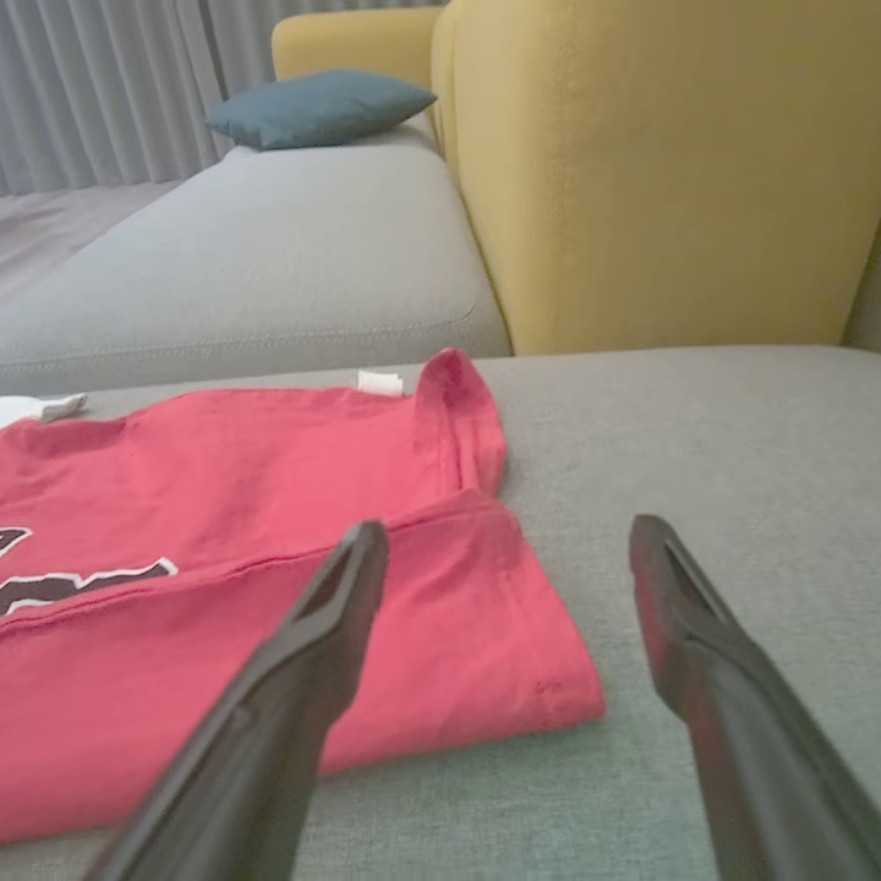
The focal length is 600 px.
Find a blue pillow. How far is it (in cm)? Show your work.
Position in the image: (327, 108)
Edge pixels: (220, 132), (423, 88)
Apparent size = sqrt((423 - 220)^2 + (132 - 88)^2) = 208 px
Real size ≈ 53.4 cm
Distance from the camera = focal length * real size / apparent size = 600 * 53.4 / 208 = 154.0 cm
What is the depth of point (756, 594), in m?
0.23
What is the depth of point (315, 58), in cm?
234.7
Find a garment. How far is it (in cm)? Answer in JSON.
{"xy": [82, 558], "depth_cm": 23.9}
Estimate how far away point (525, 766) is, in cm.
17.6
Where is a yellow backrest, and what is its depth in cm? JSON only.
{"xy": [674, 130], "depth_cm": 43.8}
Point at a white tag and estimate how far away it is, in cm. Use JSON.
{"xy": [381, 383], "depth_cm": 35.0}
